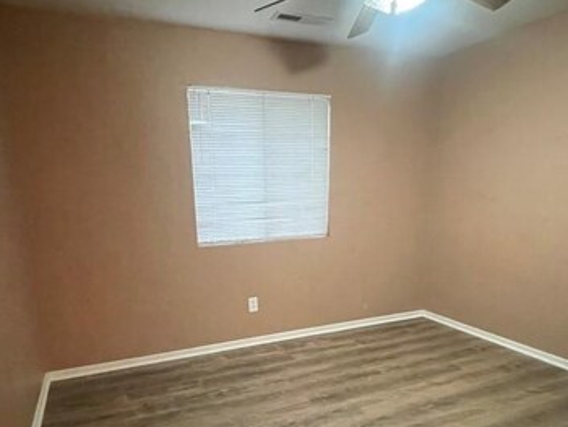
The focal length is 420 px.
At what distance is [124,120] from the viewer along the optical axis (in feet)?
9.72

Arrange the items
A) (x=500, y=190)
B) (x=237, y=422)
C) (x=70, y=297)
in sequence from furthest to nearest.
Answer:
(x=500, y=190) > (x=70, y=297) > (x=237, y=422)

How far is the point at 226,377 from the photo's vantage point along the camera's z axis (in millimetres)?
2775

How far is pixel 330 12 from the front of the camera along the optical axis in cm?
292

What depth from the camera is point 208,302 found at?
10.6 ft

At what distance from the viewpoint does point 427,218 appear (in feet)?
13.3

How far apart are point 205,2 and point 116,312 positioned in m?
2.08

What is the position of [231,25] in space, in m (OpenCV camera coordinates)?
(-0.36, -1.24, 3.12)

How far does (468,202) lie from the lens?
3665 mm

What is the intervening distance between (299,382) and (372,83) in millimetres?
2540

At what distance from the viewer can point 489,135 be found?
3495 mm

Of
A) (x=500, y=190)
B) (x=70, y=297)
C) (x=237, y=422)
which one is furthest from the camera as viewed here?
(x=500, y=190)

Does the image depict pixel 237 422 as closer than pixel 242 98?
Yes

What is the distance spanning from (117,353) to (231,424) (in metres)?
1.21

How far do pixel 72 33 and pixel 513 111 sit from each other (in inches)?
121

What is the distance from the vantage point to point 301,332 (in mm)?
3553

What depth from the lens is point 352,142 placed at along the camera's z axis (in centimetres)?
373

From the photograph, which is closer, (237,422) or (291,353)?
(237,422)

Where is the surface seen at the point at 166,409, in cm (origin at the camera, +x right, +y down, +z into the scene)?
(-70, 118, 234)

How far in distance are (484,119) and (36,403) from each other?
376 cm

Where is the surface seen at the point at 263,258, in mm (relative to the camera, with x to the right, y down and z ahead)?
(-168, 393, 3408)

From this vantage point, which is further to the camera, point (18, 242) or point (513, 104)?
point (513, 104)

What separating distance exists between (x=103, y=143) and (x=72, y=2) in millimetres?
787
